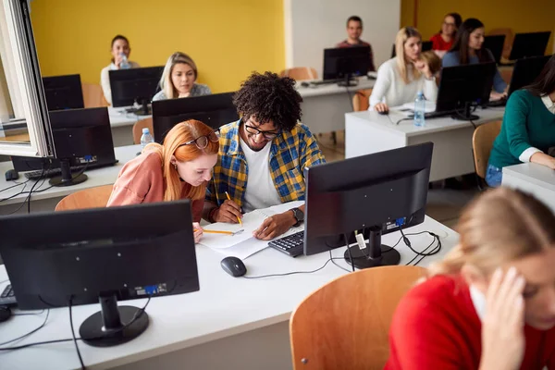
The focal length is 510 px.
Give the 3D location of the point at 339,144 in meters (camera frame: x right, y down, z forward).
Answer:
(0.68, -0.44, 5.57)

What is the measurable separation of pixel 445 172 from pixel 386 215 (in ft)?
7.44

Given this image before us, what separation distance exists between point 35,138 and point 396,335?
4.59 ft

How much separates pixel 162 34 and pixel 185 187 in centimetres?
430

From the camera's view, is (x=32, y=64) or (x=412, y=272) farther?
(x=32, y=64)

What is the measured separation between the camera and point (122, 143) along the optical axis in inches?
158

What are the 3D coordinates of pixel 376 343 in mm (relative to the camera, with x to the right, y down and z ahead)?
(264, 425, 1366)

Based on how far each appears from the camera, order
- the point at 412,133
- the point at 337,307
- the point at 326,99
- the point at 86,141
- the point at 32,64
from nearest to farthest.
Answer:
the point at 337,307 → the point at 32,64 → the point at 86,141 → the point at 412,133 → the point at 326,99

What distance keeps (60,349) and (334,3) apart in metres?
5.64

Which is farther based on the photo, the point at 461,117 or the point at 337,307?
the point at 461,117

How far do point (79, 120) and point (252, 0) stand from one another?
3994 mm

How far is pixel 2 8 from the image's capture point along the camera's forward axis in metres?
1.62

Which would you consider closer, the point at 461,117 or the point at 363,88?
the point at 461,117

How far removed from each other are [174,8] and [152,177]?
4.45m

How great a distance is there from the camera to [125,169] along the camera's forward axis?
189cm

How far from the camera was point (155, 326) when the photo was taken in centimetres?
142

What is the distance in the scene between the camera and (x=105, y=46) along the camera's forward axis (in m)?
5.68

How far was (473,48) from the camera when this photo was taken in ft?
14.8

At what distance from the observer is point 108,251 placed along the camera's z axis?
129cm

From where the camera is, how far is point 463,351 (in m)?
1.02

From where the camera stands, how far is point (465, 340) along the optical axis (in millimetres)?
1027

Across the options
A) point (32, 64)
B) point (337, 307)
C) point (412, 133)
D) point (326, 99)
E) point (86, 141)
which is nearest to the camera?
point (337, 307)

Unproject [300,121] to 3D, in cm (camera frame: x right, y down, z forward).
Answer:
(10, -29, 231)
